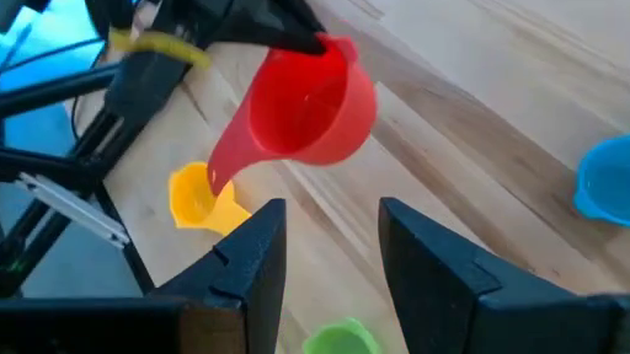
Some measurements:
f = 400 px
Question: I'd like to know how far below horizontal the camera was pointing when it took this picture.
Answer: 63°

